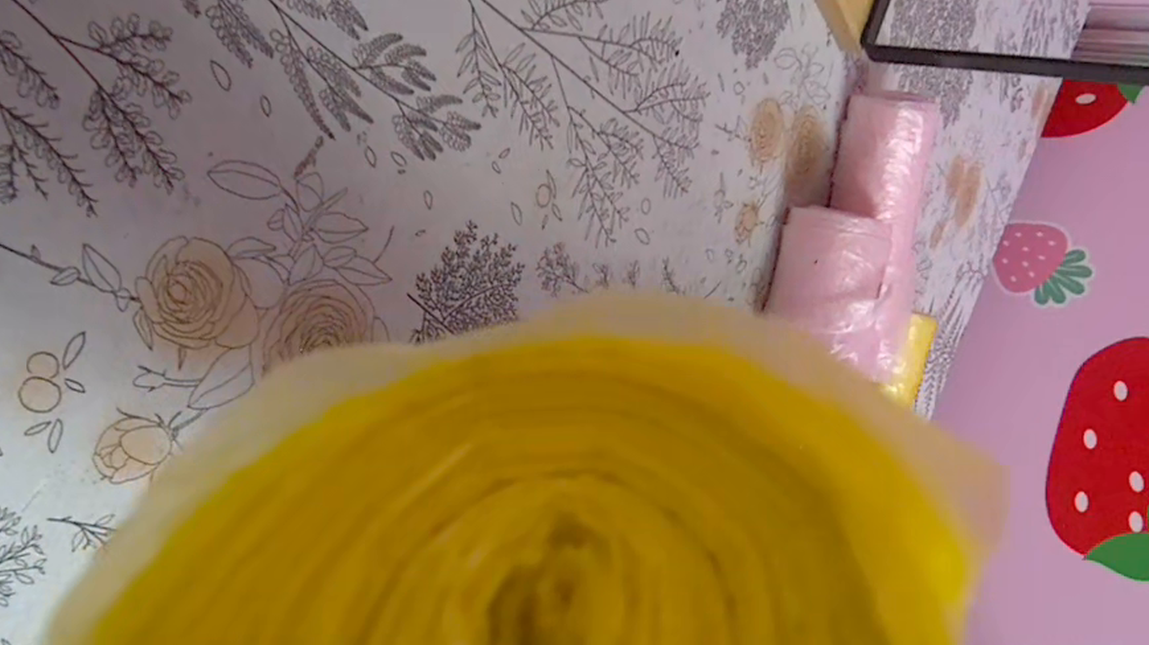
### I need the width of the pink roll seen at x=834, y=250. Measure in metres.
Around 0.052 metres, I'd say.

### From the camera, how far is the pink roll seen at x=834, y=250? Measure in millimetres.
The depth is 420 millimetres.

